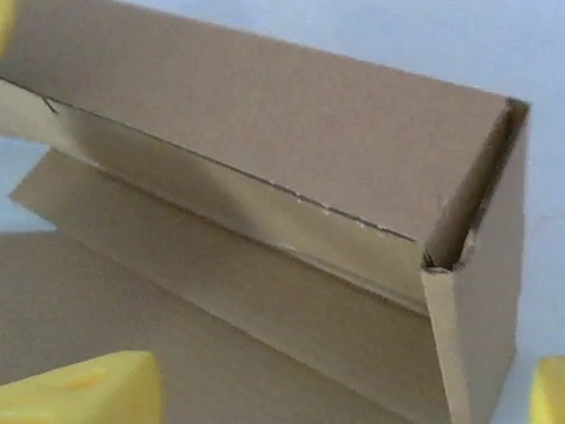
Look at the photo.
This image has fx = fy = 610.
Which side should I shove the plain cardboard lid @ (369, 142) from, left or right, so it slides out of the frame across the more distant side edge?
Right.

Should the operator aim the camera further left or right to frame the plain cardboard lid in the middle?
Right.

